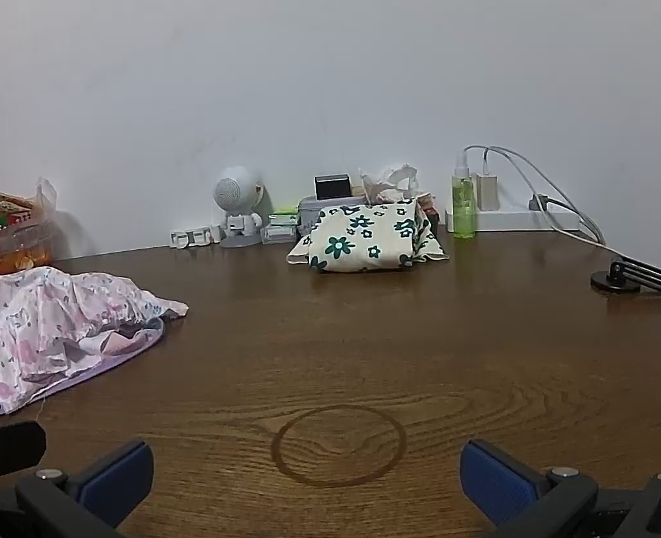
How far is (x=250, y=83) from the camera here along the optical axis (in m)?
0.797

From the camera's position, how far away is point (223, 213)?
86.8 cm

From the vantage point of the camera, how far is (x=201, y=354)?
41.5cm

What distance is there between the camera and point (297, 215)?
802 mm

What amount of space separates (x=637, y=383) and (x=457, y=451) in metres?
0.158

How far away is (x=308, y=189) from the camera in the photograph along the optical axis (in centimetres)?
83.6

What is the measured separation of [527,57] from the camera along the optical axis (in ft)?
2.355

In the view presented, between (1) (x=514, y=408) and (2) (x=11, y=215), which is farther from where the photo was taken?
(2) (x=11, y=215)

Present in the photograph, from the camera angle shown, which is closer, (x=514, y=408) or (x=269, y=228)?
(x=514, y=408)

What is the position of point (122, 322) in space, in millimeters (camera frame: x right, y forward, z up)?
(-198, 433, -47)

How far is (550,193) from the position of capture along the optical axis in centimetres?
76.7

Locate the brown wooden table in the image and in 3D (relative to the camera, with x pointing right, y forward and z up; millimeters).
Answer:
[374, 355], at (35, 385, -68)

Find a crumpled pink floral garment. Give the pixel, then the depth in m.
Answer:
(50, 309), 0.393 m

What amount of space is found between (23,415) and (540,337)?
0.445m

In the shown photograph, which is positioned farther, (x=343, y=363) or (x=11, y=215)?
(x=11, y=215)

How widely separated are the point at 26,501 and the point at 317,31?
0.818m

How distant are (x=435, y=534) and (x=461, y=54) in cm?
73.6

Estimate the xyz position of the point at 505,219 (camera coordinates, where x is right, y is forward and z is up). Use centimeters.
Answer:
(28.0, 74.5, 8.4)

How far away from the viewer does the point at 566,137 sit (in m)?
0.745

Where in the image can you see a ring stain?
(339, 444)
